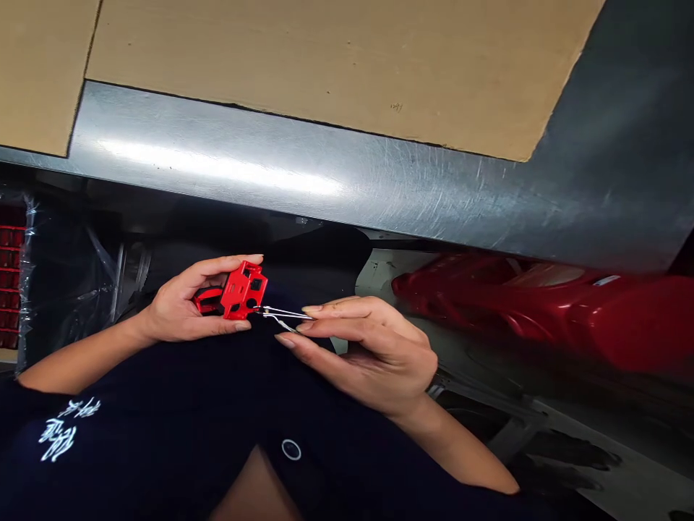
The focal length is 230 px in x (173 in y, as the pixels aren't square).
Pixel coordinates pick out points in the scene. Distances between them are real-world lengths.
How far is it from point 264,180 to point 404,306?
120.3 centimetres

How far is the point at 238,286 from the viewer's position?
0.169 meters

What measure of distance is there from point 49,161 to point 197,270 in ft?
0.741

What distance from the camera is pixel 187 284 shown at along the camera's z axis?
0.521 ft

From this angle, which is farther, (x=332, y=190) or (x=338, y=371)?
(x=332, y=190)

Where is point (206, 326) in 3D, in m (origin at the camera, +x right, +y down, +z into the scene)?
(-0.108, 0.077, 0.169)

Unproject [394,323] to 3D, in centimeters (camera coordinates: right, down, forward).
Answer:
(2.9, 5.8, 19.8)

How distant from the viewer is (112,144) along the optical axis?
6.04 inches

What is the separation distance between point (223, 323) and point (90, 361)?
152mm

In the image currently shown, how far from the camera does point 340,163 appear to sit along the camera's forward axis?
0.270 metres

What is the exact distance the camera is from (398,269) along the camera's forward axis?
1.386 m

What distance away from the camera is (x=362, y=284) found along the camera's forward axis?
128.4cm

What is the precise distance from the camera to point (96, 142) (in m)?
0.145

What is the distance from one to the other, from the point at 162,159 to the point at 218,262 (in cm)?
16.6

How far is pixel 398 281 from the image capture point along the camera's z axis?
4.391 feet

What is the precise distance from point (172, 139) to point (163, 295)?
0.212 meters

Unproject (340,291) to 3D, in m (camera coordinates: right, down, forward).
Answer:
(-0.013, 0.086, 0.527)

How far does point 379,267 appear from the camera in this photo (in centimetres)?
131.6

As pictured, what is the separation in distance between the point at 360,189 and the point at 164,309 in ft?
0.856

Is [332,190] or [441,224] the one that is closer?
[332,190]

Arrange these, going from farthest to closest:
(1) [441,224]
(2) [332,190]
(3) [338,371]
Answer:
(1) [441,224]
(2) [332,190]
(3) [338,371]

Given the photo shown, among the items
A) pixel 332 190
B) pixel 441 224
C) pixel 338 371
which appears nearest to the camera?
pixel 338 371

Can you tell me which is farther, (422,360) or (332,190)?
(332,190)
